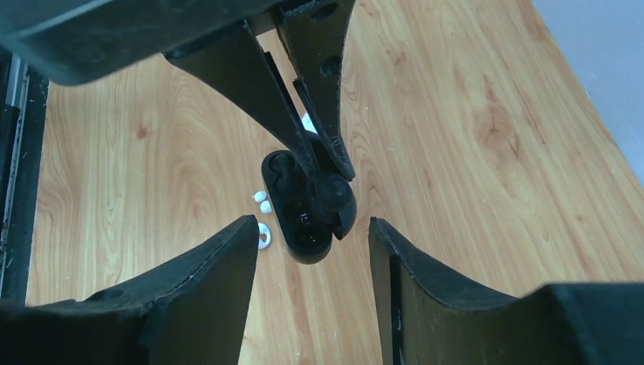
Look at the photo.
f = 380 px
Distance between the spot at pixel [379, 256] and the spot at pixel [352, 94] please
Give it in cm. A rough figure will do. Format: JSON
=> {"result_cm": 40}
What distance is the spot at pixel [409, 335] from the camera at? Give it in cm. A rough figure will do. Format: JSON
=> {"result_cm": 8}
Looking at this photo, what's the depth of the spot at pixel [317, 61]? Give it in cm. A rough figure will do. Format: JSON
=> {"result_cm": 12}
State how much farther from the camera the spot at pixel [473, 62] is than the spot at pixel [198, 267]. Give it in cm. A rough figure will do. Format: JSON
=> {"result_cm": 43}
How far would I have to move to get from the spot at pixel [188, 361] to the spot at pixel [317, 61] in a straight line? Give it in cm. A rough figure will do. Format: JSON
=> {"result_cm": 9}
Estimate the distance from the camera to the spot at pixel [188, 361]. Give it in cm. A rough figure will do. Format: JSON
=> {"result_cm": 8}
